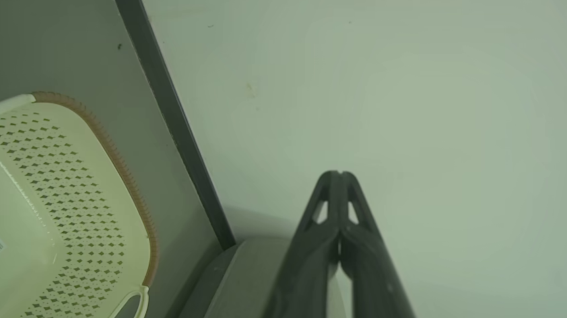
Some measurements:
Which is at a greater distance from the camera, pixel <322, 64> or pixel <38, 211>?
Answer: Pixel <322, 64> is the more distant one.
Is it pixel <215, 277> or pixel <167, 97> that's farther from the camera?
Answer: Pixel <215, 277>.
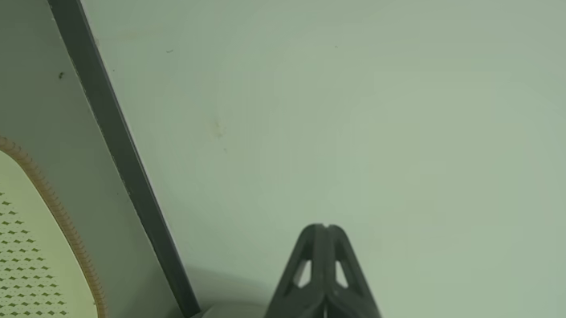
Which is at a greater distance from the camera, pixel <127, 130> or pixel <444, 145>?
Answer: Pixel <127, 130> is the more distant one.
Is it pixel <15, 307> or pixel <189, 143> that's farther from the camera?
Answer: Pixel <189, 143>.
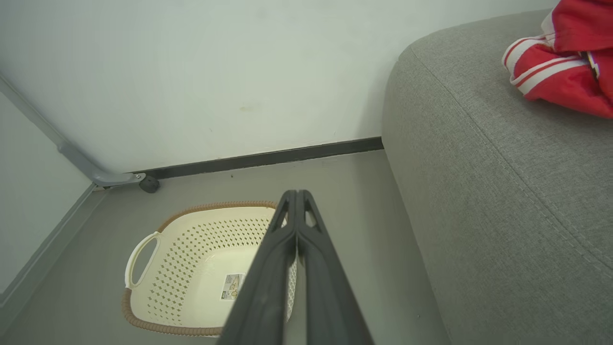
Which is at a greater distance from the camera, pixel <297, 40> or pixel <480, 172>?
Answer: Pixel <297, 40> is the more distant one.
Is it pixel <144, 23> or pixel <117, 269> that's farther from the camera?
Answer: Pixel <117, 269>.
